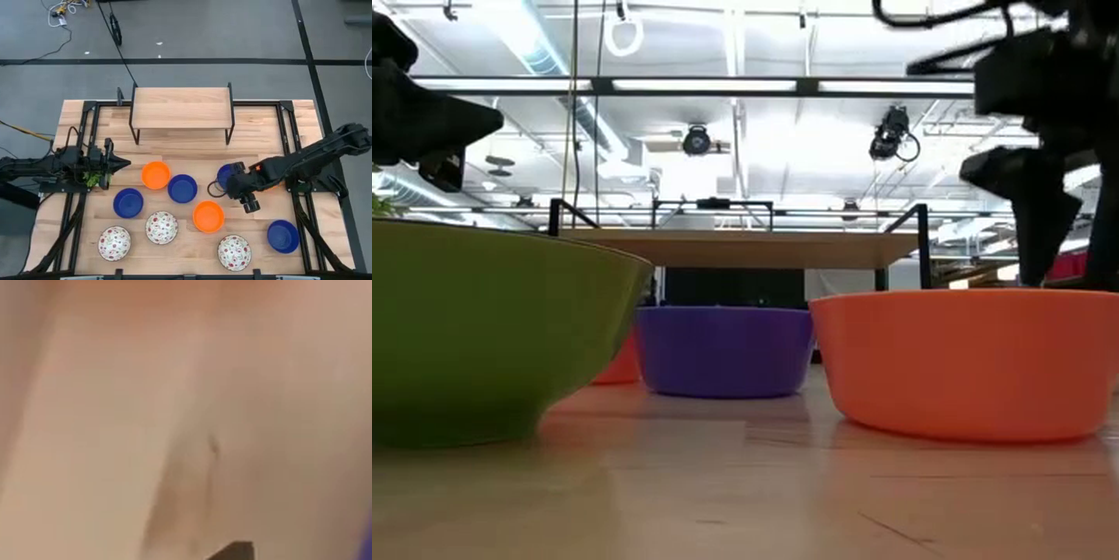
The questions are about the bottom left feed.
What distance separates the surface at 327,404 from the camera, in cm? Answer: 16.7
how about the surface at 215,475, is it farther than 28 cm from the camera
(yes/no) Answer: no
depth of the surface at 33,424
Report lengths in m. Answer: 0.176
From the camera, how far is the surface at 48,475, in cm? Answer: 17.6
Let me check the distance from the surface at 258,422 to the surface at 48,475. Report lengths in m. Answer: 0.061
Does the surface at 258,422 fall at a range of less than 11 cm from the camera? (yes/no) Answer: no
